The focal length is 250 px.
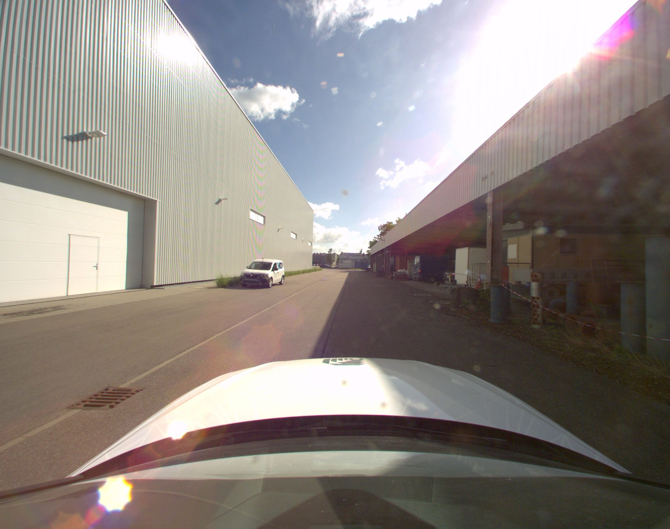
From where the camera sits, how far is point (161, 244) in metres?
12.9

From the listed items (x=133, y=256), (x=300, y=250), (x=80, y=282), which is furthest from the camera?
(x=300, y=250)

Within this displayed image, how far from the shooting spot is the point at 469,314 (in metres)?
7.34

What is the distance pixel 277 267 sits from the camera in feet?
56.2

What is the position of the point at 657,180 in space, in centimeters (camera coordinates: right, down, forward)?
(1249, -321, 984)

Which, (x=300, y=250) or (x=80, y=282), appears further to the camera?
(x=300, y=250)

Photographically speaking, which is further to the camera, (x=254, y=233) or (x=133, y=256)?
(x=254, y=233)

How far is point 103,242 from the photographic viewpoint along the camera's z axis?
416 inches

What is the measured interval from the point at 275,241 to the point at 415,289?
21249 millimetres

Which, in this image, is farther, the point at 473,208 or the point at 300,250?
the point at 300,250

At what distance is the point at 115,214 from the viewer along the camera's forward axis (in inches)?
437

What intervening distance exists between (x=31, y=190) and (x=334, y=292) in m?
12.2

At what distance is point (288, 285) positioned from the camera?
59.2 ft

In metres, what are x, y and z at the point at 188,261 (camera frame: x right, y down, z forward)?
(-9.12, -0.07, 15.14)

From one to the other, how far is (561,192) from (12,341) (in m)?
19.1

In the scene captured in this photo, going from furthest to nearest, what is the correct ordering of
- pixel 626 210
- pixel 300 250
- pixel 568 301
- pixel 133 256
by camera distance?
pixel 300 250
pixel 626 210
pixel 133 256
pixel 568 301

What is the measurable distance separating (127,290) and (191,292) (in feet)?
9.33

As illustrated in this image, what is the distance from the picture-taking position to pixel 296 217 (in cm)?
4317

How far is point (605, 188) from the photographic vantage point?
36.6ft

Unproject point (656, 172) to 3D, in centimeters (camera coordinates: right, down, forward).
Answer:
(1166, -330, 924)

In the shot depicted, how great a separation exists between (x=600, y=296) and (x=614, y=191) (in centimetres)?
906

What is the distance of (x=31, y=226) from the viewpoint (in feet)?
26.9

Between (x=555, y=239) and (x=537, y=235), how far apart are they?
2.09 ft
